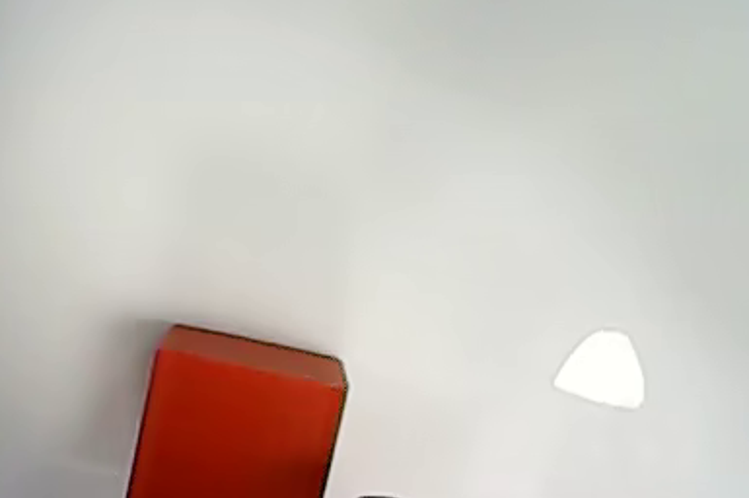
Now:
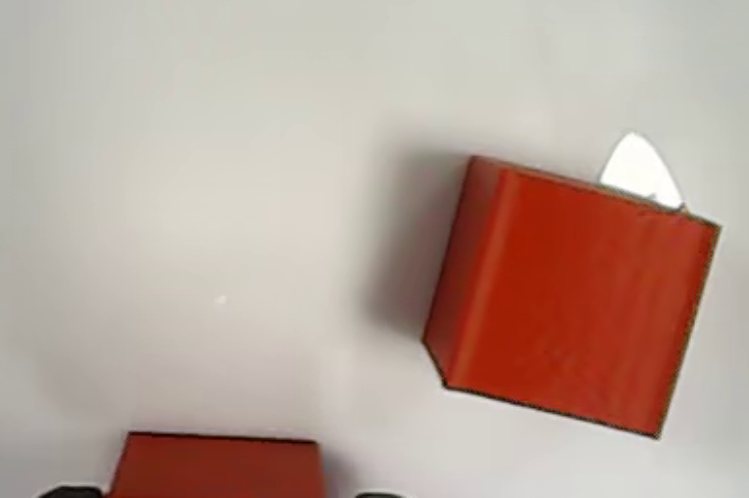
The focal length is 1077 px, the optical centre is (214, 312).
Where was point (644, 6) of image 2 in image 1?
[704, 384]
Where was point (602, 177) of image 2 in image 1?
out of view
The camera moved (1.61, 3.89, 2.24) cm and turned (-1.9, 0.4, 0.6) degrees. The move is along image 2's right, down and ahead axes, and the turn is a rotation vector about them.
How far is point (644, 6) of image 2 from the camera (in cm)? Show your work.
Match in image 1: (704, 384)
Lens distortion: too large to triangulate
Depth ~ 10.6 cm
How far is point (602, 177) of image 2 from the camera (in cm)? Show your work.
Match in image 1: out of view, so can't triangulate
Depth ~ 10.9 cm
